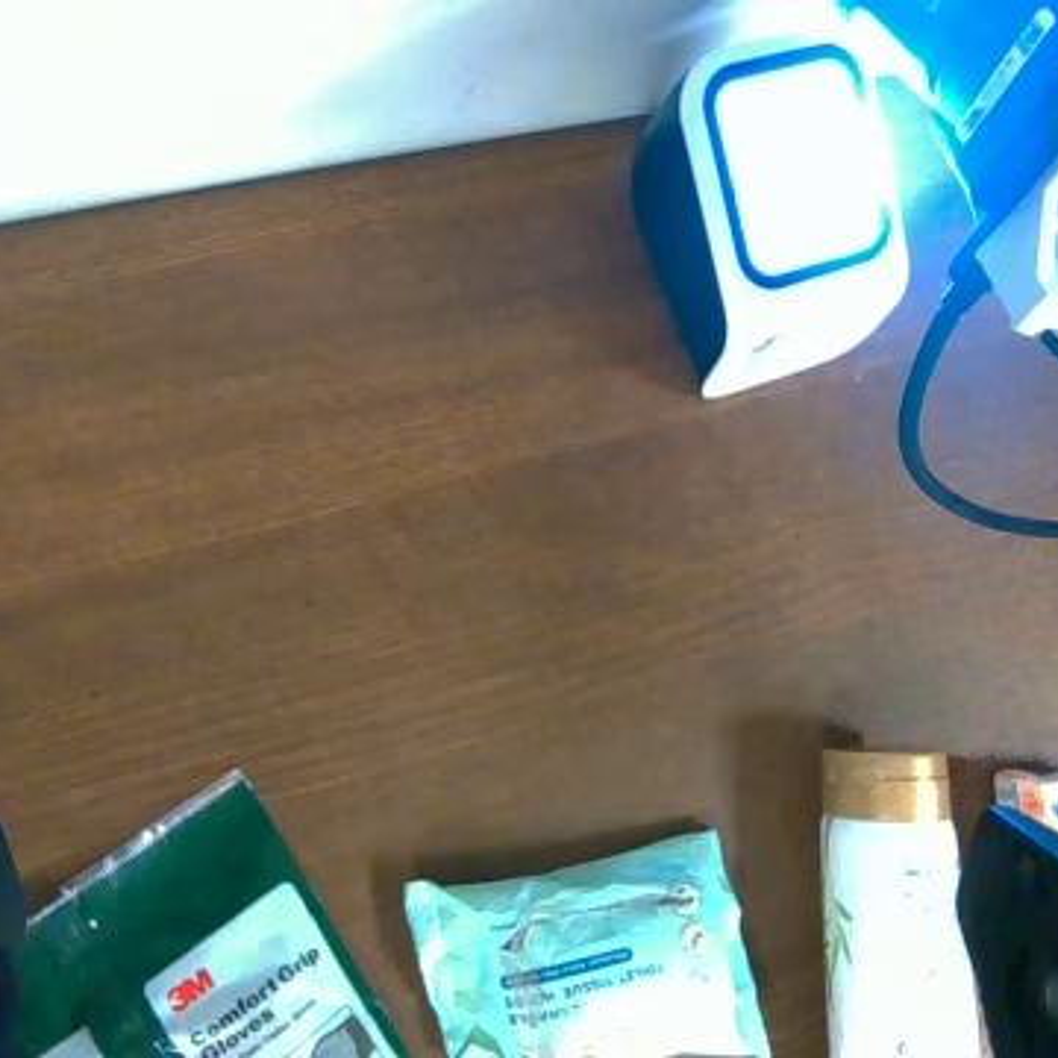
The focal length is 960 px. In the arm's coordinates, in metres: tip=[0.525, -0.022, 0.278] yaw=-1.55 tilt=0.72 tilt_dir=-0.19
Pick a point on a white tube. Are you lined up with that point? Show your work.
White tube: pixel (900, 988)
Going straight down, the gripper lands at: (357, 789)
Error right in the picture ≈ 0.203 m
Error up in the picture ≈ -0.070 m
Picture right, in the arm's axes = (cos(yaw), sin(yaw)) = (cos(-1.55), sin(-1.55)) = (0.021, -1.000)
Picture up, in the arm's axes = (-sin(yaw), cos(yaw)) = (1.000, 0.021)
Move = error right * picture right + error up * picture up = 0.203 * (0.021, -1.000) + (-0.070) * (1.000, 0.021) = (-0.066, -0.204) m
Goal = tip + move = (0.525, -0.022) + (-0.066, -0.204) = (0.459, -0.226) m
Length of the move = sqrt((-0.066)^2 + (-0.204)^2) = 0.214 m
Lined up (within 0.02 m)? 0.214 >= 0.02, so no
